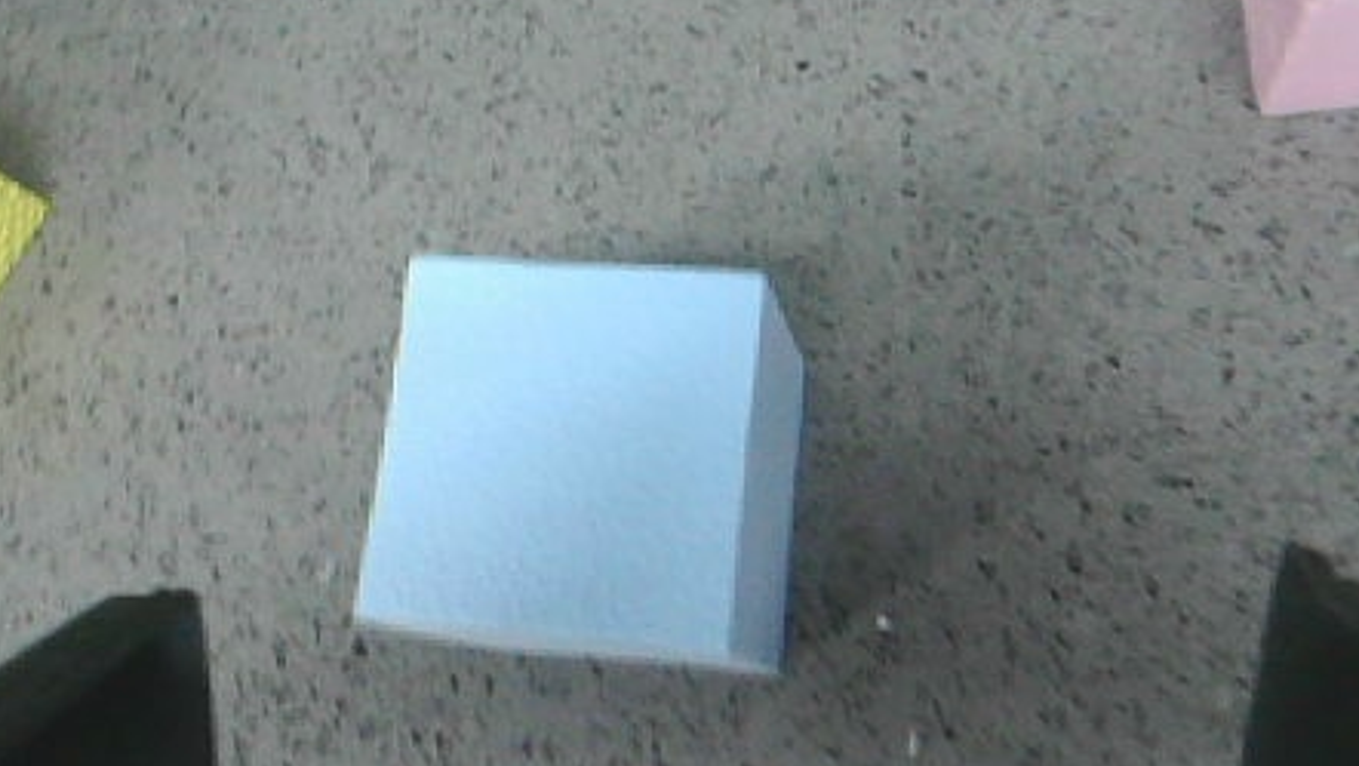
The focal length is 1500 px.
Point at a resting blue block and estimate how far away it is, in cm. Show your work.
Position in the image: (591, 435)
Edges: (567, 652), (601, 266)
Size in pixels = √((601 - 567)² + (652 - 266)²) = 387 px
True size ≈ 6.1 cm
Depth = focal length · true size / size in pixels = 1500 · 6.1 / 387 = 23.6 cm
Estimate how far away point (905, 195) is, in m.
0.302
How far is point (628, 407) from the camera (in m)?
0.236
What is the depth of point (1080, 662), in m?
0.272
